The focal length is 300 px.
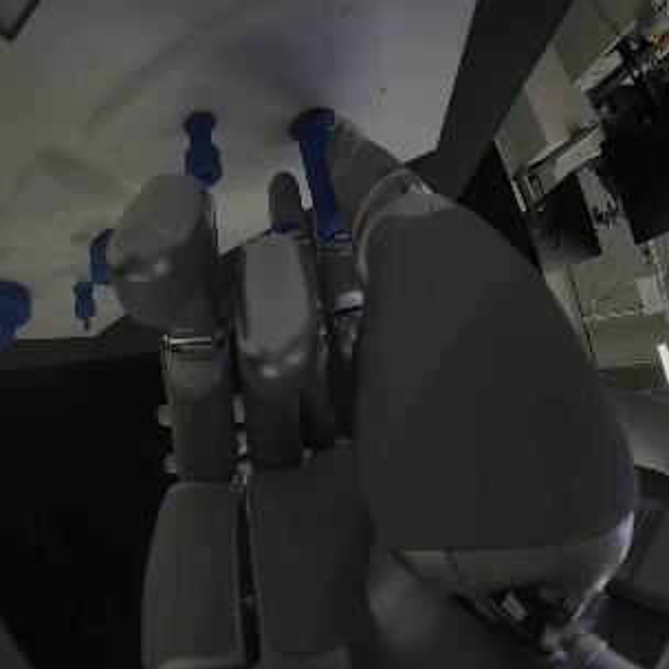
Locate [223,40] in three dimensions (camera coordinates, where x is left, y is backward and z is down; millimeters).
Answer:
(38, -69, -67)

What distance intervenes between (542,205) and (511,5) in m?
1.540

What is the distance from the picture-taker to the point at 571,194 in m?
1.029

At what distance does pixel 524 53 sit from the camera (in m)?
0.122

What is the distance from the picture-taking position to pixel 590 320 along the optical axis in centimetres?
296.6

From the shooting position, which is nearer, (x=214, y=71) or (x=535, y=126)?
(x=214, y=71)

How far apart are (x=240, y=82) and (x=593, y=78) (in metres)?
1.161

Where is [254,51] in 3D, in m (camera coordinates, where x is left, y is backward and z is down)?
(0.030, -0.076, -0.070)

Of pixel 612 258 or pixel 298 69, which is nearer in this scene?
pixel 298 69

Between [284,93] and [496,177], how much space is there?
4.533 feet

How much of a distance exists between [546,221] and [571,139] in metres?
0.371

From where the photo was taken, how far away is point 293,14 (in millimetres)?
68

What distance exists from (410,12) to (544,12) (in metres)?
0.092

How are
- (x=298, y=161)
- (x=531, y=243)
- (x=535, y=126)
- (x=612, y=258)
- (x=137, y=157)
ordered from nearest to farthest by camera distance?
(x=137, y=157)
(x=298, y=161)
(x=535, y=126)
(x=531, y=243)
(x=612, y=258)

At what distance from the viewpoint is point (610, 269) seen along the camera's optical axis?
2.496 metres

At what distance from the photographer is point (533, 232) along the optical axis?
1.271 metres

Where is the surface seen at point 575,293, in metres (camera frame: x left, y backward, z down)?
(-3.149, -3.046, -0.308)

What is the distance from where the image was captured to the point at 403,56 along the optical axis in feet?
0.338

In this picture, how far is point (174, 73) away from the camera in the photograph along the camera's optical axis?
7.2 centimetres

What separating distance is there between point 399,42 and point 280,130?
6.1 cm

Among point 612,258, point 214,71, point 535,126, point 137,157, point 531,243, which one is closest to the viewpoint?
point 214,71

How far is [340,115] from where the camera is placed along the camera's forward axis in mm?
125
